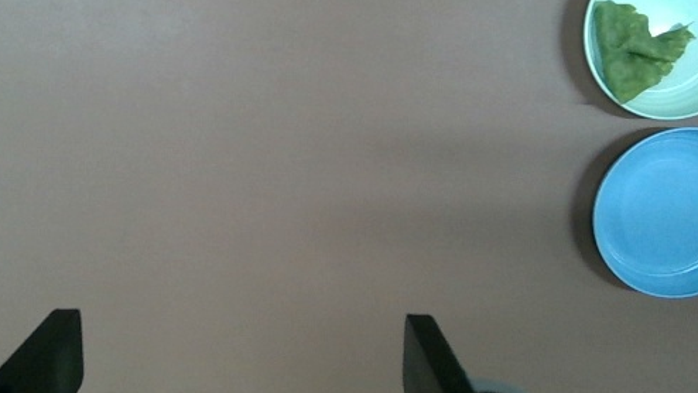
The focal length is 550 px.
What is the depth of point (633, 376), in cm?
66.1
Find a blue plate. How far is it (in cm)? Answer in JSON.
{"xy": [661, 194], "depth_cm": 63.0}
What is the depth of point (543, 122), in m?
0.622
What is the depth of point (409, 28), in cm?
60.7
